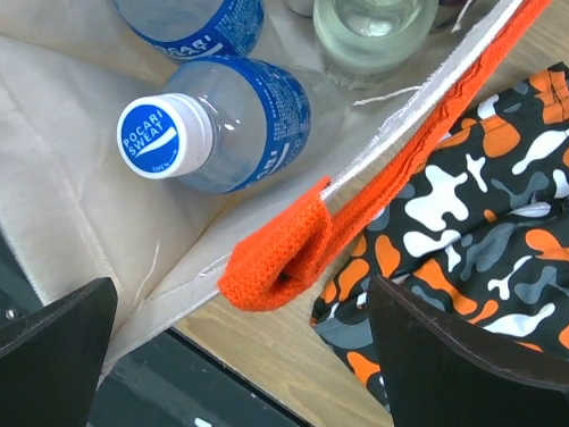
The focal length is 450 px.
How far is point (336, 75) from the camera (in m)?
0.30
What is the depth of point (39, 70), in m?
0.17
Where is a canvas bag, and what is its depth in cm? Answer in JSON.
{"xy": [11, 39], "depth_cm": 16.8}
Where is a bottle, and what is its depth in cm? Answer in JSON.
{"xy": [232, 119], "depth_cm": 18.7}
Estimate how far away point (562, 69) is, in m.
0.28
